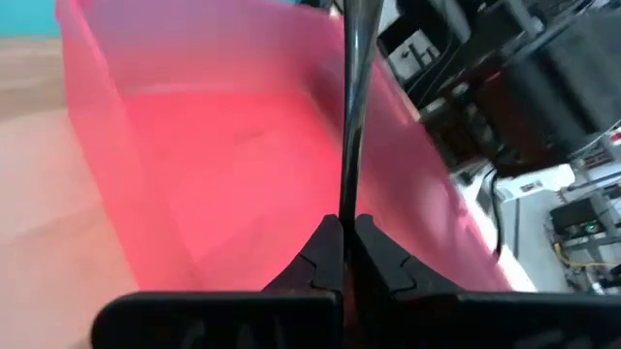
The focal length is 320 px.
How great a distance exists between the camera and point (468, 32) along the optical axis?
22.46 inches

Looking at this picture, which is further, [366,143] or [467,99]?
[366,143]

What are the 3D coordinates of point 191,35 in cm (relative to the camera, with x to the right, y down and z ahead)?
(-6.3, -7.4, 16.4)

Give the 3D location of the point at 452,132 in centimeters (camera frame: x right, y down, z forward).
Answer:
(10.4, -3.3, 23.2)

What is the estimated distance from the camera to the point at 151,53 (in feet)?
0.527

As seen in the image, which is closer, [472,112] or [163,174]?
[163,174]

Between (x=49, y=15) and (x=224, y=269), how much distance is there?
147 mm

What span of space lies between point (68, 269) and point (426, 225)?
219 millimetres

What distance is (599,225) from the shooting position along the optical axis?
11.758 feet

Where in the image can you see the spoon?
[356, 87]

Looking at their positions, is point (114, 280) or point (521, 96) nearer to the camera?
point (114, 280)

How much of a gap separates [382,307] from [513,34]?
2.130 feet

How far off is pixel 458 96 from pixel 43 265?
9.56 inches

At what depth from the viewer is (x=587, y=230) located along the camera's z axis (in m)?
3.646

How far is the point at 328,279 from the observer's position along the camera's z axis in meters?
0.064

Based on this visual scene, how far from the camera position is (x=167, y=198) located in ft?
0.508

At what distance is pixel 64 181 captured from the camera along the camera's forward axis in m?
0.128

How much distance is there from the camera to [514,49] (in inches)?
7.43
